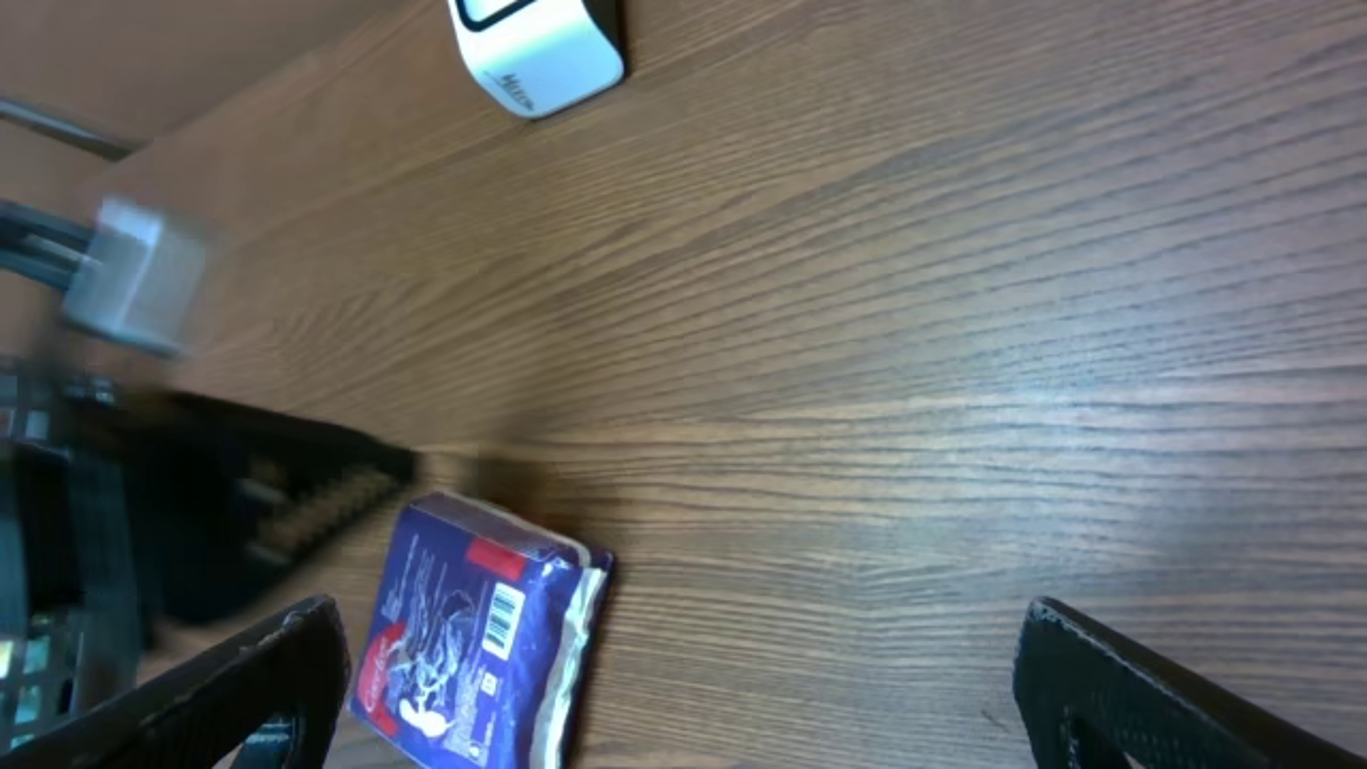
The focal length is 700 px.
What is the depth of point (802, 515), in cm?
32.6
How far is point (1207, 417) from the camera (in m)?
0.255
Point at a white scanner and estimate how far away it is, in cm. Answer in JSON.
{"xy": [539, 43], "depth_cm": 39.5}
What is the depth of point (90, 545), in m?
0.202
